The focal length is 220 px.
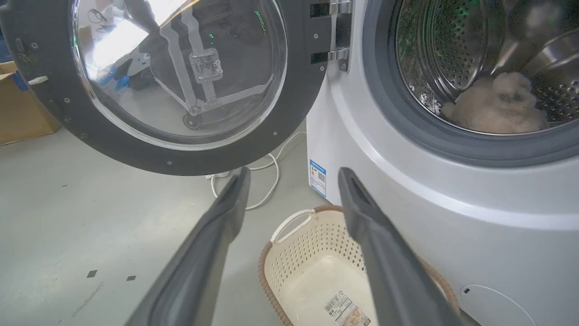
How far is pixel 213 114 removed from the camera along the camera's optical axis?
0.392 meters

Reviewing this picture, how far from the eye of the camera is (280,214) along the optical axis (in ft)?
2.227

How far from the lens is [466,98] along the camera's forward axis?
0.486 metres

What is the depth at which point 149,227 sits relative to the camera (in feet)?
2.239

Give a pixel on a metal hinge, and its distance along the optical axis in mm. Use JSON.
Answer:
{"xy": [334, 55], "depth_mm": 403}

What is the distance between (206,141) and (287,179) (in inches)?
17.13

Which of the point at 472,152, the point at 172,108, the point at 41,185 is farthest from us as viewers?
the point at 41,185

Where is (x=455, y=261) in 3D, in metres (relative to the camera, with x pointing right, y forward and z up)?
(0.298, 0.382, -0.180)

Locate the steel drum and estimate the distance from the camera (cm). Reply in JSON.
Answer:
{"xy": [434, 50], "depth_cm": 61.1}

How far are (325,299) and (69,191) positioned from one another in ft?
3.428

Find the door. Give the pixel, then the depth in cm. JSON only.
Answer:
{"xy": [298, 68], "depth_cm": 38.8}

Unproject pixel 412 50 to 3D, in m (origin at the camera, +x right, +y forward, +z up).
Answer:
(0.344, 0.600, 0.306)

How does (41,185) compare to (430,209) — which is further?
(41,185)

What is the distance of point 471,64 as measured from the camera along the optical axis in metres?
0.560

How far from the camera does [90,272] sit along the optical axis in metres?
0.571

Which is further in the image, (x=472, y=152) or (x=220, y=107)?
(x=220, y=107)

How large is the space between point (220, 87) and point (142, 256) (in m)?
0.539

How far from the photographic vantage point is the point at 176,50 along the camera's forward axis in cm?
32.4

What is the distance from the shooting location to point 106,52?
296mm

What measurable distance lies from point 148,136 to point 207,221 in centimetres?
36.7
